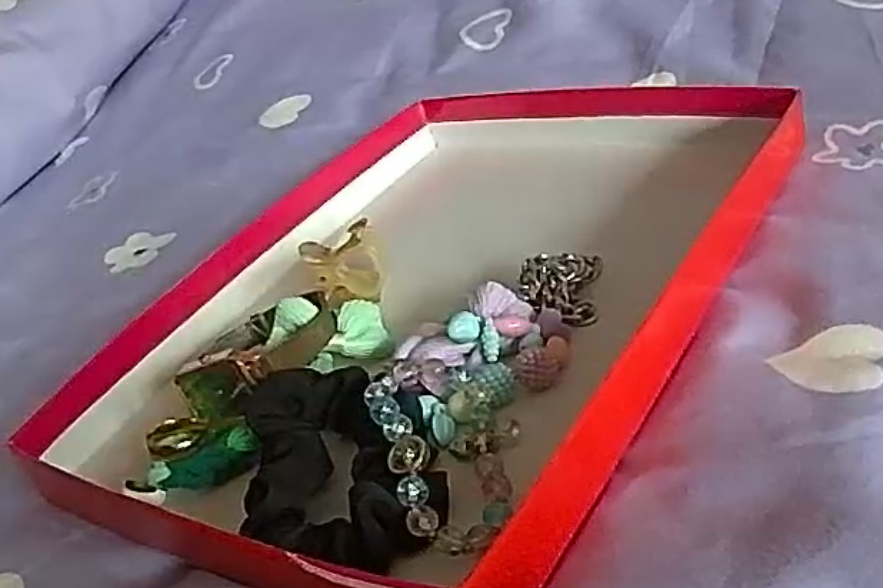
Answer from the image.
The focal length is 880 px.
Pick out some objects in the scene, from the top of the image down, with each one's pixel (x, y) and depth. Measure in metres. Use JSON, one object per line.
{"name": "pastel hair tie", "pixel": [497, 321], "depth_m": 0.283}
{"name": "black scrunchie", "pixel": [290, 411], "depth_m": 0.266}

